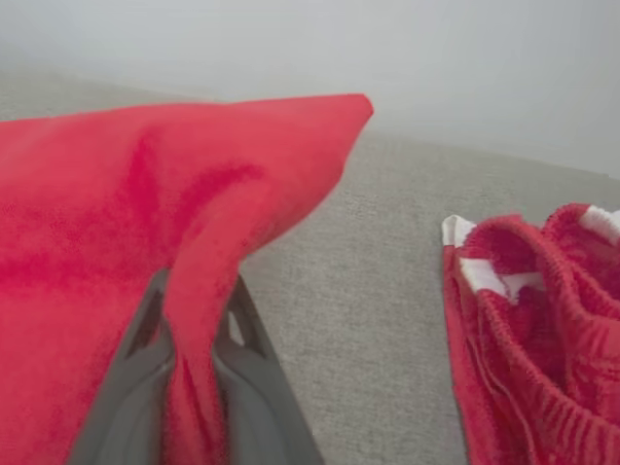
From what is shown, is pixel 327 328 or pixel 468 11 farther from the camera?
pixel 468 11

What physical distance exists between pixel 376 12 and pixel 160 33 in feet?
0.576

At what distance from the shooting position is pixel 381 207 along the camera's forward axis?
10.70 inches

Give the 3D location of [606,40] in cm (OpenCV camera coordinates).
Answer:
(22.1, -14.4, 43.4)

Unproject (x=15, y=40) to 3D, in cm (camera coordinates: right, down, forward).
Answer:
(-26.3, -17.5, 42.5)

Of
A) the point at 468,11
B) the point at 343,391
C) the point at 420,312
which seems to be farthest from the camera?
the point at 468,11

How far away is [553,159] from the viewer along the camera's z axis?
50.5 cm

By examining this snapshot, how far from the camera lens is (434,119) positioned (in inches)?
18.91

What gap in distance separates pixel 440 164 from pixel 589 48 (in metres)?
0.207

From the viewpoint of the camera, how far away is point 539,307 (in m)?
0.213

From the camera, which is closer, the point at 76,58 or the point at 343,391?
the point at 343,391

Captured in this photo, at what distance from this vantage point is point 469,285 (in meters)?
0.224

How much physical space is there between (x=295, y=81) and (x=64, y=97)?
0.720 feet

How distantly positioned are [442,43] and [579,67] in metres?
0.110

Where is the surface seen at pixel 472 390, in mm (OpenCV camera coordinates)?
(61, 60, 202)

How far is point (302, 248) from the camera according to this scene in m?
0.234

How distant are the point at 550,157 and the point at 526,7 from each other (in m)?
0.143

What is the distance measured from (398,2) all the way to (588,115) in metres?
0.194

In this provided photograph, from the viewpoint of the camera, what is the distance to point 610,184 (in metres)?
0.372

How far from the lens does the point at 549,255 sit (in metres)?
0.197

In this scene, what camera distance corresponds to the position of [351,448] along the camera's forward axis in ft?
0.574

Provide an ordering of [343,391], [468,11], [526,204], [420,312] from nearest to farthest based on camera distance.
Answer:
1. [343,391]
2. [420,312]
3. [526,204]
4. [468,11]

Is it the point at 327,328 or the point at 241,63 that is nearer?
the point at 327,328
